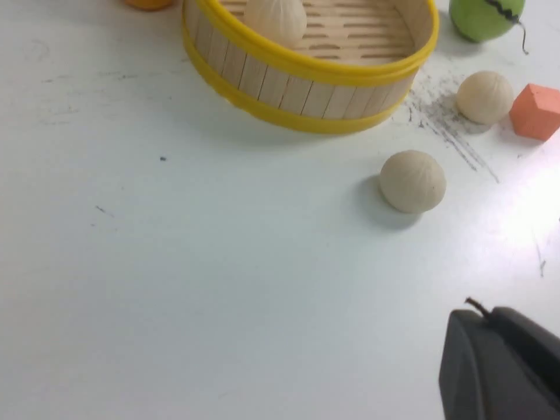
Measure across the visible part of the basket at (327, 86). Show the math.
Actual span ~ 18.8 cm
Edges: (195, 66), (420, 66)
Span in pixels = 420 - 195 = 225 px
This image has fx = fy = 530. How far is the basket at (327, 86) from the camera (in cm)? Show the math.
Distance = focal length * actual span / span in pixels = 530 * 18.8 / 225 = 44.3 cm
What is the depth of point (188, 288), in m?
0.342
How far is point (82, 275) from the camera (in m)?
0.329
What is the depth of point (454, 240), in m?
0.423
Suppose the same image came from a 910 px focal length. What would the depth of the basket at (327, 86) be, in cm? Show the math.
Distance = focal length * actual span / span in pixels = 910 * 18.8 / 225 = 76.0 cm
